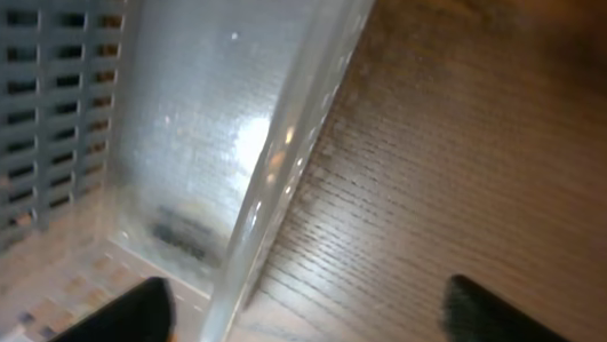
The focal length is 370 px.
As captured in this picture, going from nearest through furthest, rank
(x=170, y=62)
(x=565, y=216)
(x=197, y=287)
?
(x=565, y=216)
(x=170, y=62)
(x=197, y=287)

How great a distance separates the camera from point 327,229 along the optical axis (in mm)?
190

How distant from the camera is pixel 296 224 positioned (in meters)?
0.195

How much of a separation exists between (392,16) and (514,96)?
0.057 metres

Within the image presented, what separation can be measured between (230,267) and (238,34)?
129 mm

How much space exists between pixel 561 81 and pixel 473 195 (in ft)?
0.179

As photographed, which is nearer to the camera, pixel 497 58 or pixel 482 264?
pixel 497 58

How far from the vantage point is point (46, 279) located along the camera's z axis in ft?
0.662

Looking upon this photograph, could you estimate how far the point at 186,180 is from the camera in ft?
0.672

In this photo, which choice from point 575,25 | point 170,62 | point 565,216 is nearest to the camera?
point 575,25

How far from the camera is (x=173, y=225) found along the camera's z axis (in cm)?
22.1

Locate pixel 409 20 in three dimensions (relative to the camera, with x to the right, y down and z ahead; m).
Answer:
(0.042, -0.059, 0.145)

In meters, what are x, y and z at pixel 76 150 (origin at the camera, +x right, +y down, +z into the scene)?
(-0.112, -0.010, 0.181)

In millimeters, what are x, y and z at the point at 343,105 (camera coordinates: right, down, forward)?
(18, -29, 165)

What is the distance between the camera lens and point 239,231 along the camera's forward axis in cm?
20.6

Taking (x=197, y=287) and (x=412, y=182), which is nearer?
(x=412, y=182)

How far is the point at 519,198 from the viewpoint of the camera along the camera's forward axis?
15.6 centimetres

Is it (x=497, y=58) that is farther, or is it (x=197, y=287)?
(x=197, y=287)

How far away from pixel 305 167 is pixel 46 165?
12.1 cm

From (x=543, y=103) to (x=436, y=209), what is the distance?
0.199 ft

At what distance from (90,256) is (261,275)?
10.6 cm

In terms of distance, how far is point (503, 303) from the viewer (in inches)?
2.96

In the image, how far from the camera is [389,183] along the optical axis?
0.172m
